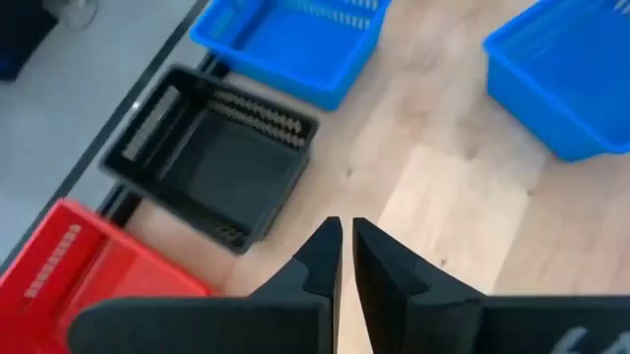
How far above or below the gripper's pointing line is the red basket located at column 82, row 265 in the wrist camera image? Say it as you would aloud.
ten centimetres down
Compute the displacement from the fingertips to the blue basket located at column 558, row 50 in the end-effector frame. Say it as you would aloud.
twenty centimetres right, seven centimetres up, twenty centimetres forward
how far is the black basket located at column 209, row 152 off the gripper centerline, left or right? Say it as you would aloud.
eleven centimetres left
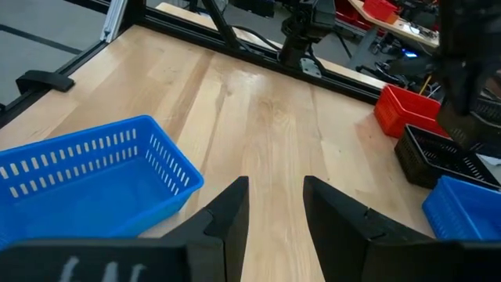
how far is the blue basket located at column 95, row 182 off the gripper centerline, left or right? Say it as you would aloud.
eighteen centimetres left
